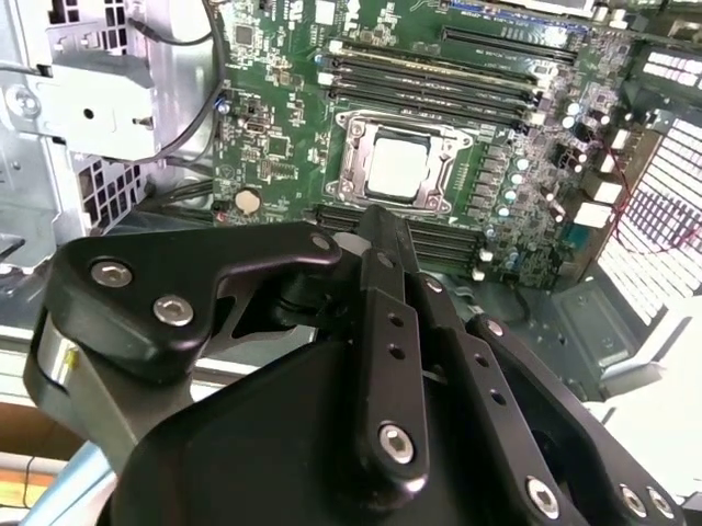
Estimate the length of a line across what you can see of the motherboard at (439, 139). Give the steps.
Physical span ≈ 30.2 cm
Edges: (219, 133), (630, 146)
Span in pixels = √((630 − 219)² + (146 − 133)²) = 411 px
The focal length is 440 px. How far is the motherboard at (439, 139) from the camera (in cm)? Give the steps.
Distance = focal length × physical span ÷ span in pixels = 440 × 30.2 ÷ 411 = 32.3 cm
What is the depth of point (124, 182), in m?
0.34
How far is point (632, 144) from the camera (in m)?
0.30
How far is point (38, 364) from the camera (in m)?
0.08
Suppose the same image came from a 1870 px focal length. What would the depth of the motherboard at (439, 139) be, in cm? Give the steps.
Distance = focal length × physical span ÷ span in pixels = 1870 × 30.2 ÷ 411 = 137.4 cm
